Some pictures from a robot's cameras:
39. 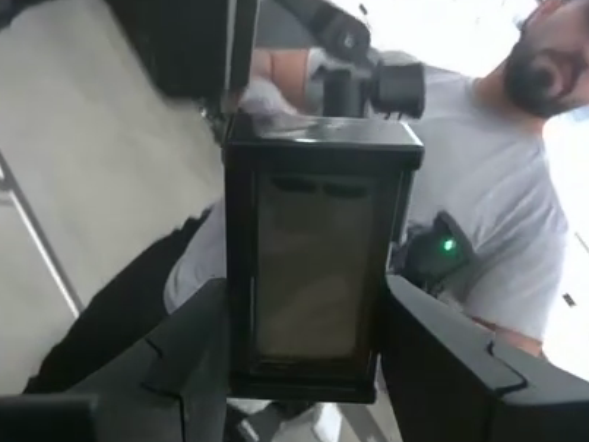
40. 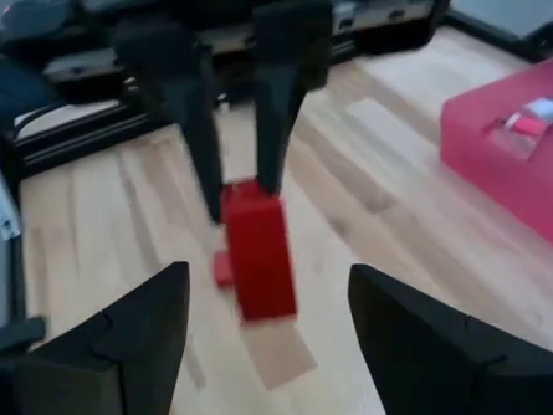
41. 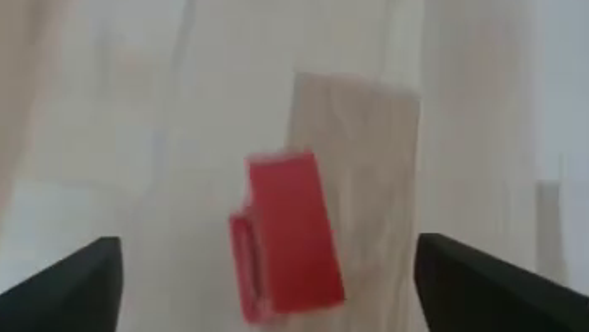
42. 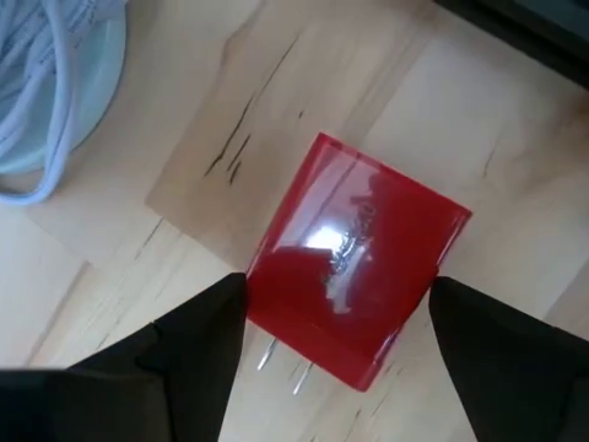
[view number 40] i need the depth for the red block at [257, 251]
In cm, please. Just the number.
15
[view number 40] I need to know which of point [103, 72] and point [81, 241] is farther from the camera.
point [81, 241]
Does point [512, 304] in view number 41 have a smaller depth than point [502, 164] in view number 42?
yes
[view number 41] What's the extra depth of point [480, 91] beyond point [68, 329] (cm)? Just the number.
15
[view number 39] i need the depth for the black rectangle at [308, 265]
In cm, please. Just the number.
10
